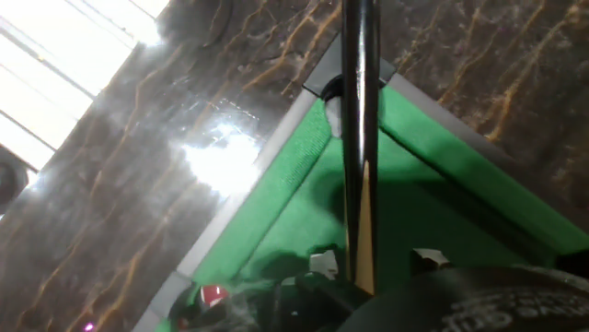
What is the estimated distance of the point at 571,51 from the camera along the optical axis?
313mm

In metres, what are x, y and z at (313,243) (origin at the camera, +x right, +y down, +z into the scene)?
(0.008, 0.044, 0.245)

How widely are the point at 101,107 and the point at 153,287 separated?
5.12 inches

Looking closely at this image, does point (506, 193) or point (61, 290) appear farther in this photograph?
point (61, 290)

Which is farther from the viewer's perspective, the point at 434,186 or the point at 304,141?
the point at 434,186

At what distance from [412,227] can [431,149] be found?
49mm

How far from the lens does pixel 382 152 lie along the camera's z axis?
24.8 cm

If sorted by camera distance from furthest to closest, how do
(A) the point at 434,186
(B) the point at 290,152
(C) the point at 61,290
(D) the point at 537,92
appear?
(D) the point at 537,92
(C) the point at 61,290
(A) the point at 434,186
(B) the point at 290,152

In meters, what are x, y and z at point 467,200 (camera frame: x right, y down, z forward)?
(0.100, 0.019, 0.250)

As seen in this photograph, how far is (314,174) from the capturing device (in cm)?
24.4

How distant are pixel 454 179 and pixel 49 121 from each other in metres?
0.270

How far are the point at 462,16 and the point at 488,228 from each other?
158mm

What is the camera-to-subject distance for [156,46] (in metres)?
0.293

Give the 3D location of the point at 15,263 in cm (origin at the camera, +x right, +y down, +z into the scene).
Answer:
(-19.6, 6.5, 28.6)

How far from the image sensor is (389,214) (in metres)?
0.249

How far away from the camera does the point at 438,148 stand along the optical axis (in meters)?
0.233

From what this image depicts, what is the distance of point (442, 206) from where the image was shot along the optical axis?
250mm

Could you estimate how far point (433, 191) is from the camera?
0.249 meters

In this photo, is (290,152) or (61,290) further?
(61,290)

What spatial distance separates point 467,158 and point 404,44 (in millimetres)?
112

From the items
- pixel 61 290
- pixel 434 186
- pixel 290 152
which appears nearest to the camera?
pixel 290 152

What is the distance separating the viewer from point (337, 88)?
244 mm

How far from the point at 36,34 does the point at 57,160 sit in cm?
8.9
